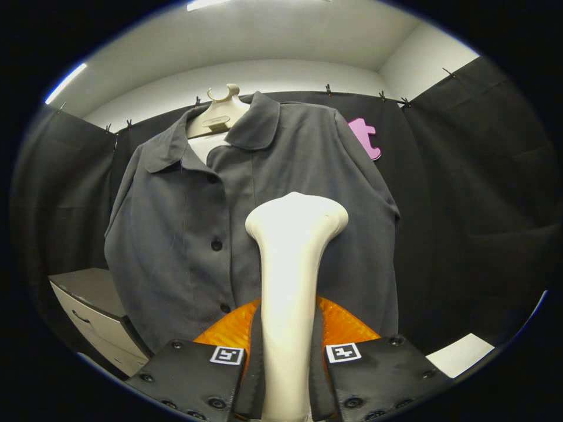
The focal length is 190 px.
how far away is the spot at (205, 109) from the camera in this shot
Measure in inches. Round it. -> 13
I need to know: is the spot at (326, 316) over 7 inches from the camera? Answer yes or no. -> No
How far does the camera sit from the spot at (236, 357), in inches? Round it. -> 2
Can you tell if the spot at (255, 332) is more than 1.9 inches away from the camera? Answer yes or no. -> Yes
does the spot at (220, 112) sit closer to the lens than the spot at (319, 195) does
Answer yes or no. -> No
